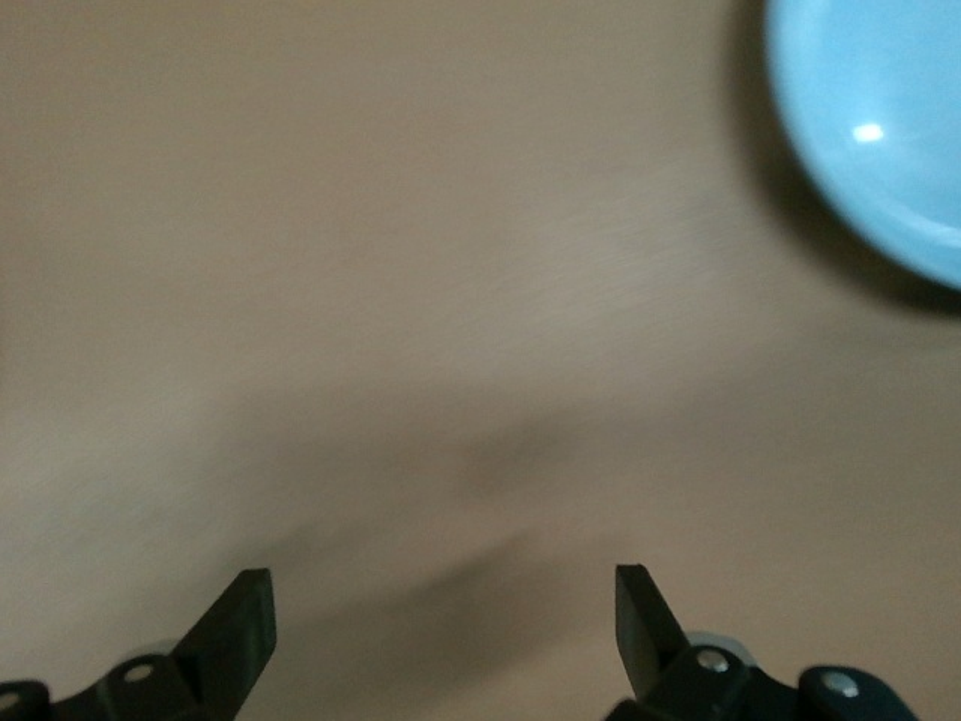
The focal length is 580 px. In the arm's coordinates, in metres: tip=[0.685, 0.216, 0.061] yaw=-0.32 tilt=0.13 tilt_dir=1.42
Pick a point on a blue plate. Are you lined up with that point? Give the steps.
Blue plate: at (865, 71)
Where the gripper would land: (458, 516)
Error right in the picture ~ 0.160 m
Error up in the picture ~ 0.171 m
Picture right, in the arm's axes = (cos(yaw), sin(yaw)) = (cos(-0.32), sin(-0.32)) = (0.949, -0.315)
Picture up, in the arm's axes = (-sin(yaw), cos(yaw)) = (0.315, 0.949)
Move = error right * picture right + error up * picture up = 0.160 * (0.949, -0.315) + 0.171 * (0.315, 0.949) = (0.206, 0.112) m
Goal = tip + move = (0.685, 0.216) + (0.206, 0.112) = (0.891, 0.328) m
Distance to move = sqrt(0.206**2 + 0.112**2) = 0.234 m
Lined up (within 0.02 m)? 0.234 >= 0.02, so no
